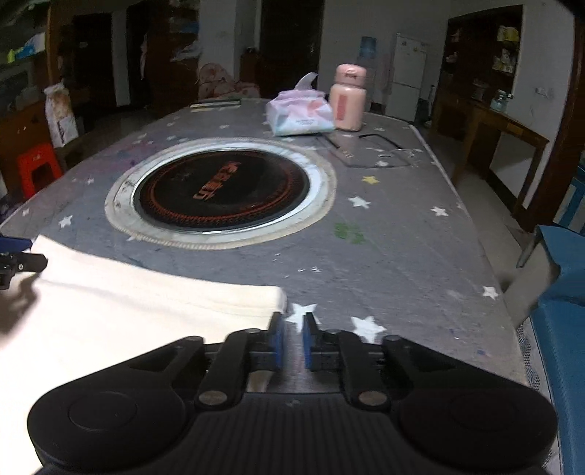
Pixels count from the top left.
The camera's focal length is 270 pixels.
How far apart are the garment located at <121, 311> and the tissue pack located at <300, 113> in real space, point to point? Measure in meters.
0.44
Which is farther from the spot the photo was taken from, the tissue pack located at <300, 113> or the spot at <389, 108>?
spot at <389, 108>
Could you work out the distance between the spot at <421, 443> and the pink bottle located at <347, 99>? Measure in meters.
0.59
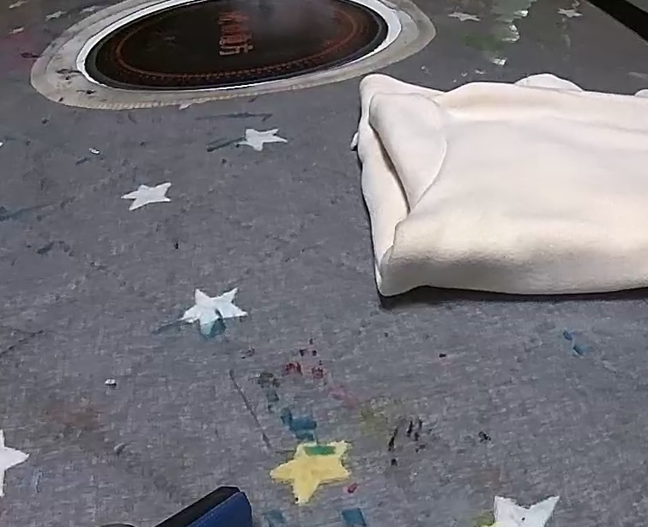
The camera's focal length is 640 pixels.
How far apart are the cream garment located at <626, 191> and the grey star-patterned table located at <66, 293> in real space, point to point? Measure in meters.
0.23
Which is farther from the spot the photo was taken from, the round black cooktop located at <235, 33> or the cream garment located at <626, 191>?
round black cooktop
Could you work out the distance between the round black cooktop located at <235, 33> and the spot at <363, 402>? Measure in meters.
0.38
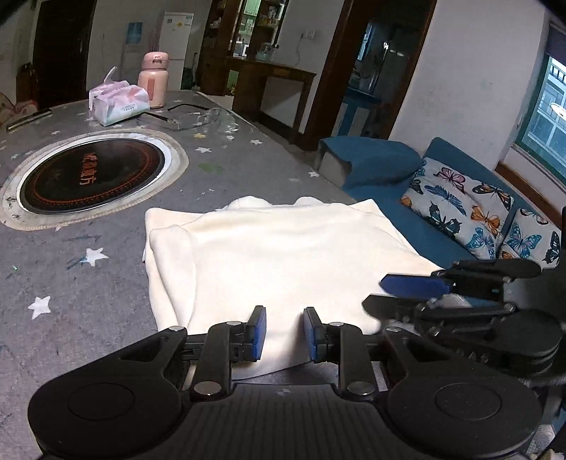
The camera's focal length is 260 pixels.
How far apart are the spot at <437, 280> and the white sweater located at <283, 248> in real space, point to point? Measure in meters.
0.13
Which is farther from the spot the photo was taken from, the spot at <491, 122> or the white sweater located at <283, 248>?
spot at <491, 122>
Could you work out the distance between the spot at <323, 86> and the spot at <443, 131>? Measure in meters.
1.17
